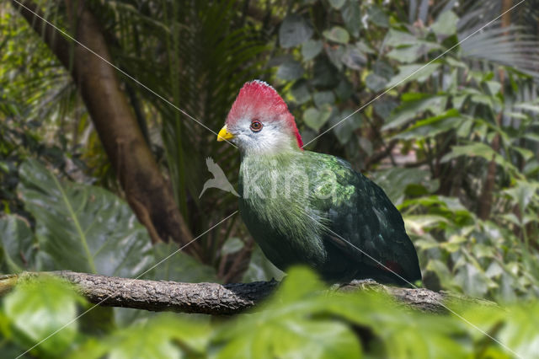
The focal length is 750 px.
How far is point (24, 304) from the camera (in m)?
0.404
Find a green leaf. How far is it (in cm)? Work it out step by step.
Location: (82, 224)
Opposite edges: (20, 177), (143, 268)
Span in the image = sqrt((143 - 20)^2 + (268 - 177)^2) = 153 px
Actual span: about 24.0 cm
Distance from the camera = focal length * actual span / span in the image = 750 * 24.0 / 153 = 117.6 cm
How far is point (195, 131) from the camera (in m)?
1.003
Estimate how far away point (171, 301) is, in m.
0.688
